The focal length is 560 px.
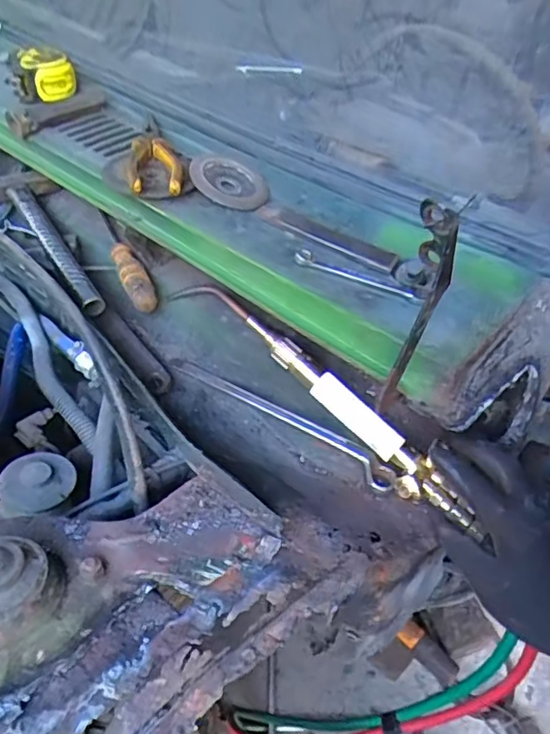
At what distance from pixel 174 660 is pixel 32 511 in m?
0.212

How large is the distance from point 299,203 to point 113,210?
0.189m

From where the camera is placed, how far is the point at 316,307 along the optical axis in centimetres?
50.0

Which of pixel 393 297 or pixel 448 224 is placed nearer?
pixel 448 224

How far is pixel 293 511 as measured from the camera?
1.432ft

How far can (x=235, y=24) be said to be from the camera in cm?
65.2

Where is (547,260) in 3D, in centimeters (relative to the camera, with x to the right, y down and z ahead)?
(27.2, -10.6, 55.6)

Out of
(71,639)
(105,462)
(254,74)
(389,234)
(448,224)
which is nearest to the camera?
(71,639)

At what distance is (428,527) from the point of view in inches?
19.57

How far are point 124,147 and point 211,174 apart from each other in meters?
0.107

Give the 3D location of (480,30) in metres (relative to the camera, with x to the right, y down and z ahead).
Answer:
(0.248, -0.404, 0.686)

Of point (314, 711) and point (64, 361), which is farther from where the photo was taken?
point (314, 711)

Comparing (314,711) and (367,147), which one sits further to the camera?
(314,711)

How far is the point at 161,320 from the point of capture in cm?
58.7

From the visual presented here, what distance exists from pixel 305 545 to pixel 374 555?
55 millimetres

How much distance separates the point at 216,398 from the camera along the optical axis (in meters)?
0.536

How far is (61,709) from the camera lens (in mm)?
300

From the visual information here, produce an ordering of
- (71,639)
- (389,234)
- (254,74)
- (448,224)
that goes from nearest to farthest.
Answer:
(71,639) < (448,224) < (389,234) < (254,74)

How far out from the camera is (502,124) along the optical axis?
2.303ft

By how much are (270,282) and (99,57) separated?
1.377ft

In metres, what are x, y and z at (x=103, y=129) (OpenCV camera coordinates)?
(-0.191, -0.264, 0.642)

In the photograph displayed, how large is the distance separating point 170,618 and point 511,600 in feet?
0.808

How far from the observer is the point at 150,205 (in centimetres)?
54.9
